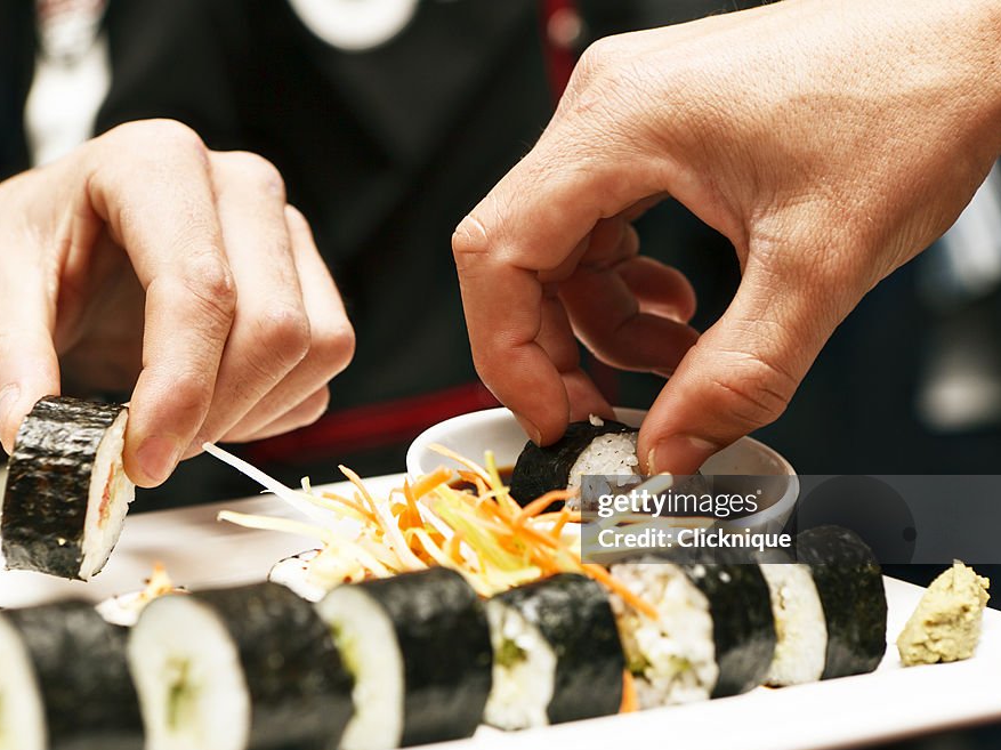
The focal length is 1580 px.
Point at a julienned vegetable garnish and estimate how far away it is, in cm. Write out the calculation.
Pixel: (435, 529)
Endpoints: (225, 510), (653, 610)
Span in pixels = √((653 - 225)² + (610 - 510)²) = 440 px
Real span ≈ 10.2 cm
Depth = focal length × real span / span in pixels = 1580 × 10.2 / 440 = 36.6 cm
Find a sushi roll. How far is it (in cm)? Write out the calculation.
Pixel: (411, 656)
Endpoints: (404, 575), (420, 743)
Span in pixels = √((420 - 404)² + (743 - 575)²) = 169 px
Real span ≈ 3.3 cm
Depth = focal length × real span / span in pixels = 1580 × 3.3 / 169 = 30.9 cm
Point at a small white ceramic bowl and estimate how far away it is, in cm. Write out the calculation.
Pixel: (515, 440)
Endpoints: (420, 436), (799, 482)
Span in pixels = √((799 - 420)² + (482 - 436)²) = 382 px
Real span ≈ 10.1 cm
Depth = focal length × real span / span in pixels = 1580 × 10.1 / 382 = 41.8 cm
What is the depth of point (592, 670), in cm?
32.1
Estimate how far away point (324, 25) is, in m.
0.555
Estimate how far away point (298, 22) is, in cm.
55.5
